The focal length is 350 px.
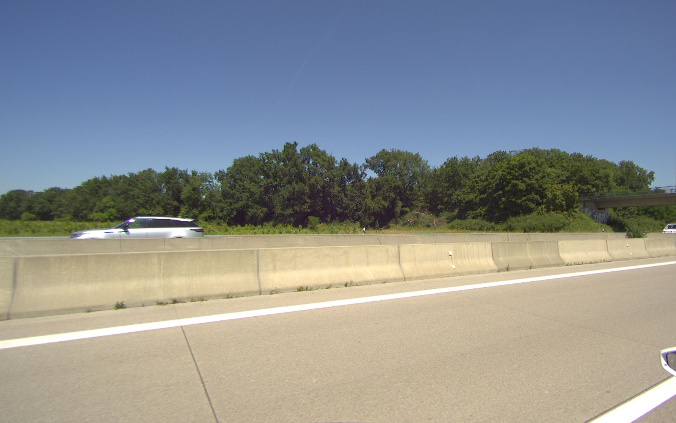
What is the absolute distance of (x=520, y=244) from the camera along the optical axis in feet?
36.2

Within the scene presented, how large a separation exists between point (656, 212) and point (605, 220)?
21.9 metres

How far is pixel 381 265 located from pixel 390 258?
1.19 feet

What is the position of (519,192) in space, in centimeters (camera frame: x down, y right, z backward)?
(-392, 3494, -6770)

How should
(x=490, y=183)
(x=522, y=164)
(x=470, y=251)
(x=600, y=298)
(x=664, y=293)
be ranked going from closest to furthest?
(x=600, y=298)
(x=664, y=293)
(x=470, y=251)
(x=522, y=164)
(x=490, y=183)

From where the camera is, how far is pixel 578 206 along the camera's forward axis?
66871mm

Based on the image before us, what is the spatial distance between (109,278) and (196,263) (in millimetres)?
1289

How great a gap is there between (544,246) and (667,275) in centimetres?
309

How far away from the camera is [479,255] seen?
393 inches

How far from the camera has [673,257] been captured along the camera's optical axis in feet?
46.7

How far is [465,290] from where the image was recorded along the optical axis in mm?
6984

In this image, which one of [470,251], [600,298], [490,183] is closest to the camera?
[600,298]

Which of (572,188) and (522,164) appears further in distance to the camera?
(572,188)

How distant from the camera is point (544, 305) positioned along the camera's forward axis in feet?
19.5

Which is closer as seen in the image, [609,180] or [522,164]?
[522,164]

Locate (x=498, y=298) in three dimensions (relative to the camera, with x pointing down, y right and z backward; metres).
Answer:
(1.50, 2.92, -6.43)

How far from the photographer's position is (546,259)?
11.4m

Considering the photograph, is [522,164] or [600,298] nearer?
[600,298]

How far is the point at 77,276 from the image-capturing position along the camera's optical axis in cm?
530

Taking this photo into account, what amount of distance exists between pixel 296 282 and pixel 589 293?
5.89m

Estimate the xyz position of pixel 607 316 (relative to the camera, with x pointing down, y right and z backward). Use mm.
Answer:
(1525, 4141, -5383)

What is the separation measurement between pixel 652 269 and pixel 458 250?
649 cm

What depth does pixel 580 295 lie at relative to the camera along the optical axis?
22.2 ft
